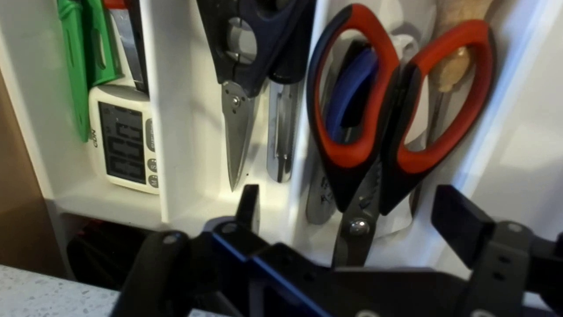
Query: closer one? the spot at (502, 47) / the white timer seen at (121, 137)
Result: the spot at (502, 47)
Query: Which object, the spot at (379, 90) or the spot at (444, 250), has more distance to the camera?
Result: the spot at (444, 250)
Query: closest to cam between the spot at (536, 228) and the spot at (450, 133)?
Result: the spot at (450, 133)
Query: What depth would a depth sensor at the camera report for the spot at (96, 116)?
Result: around 23.4 centimetres
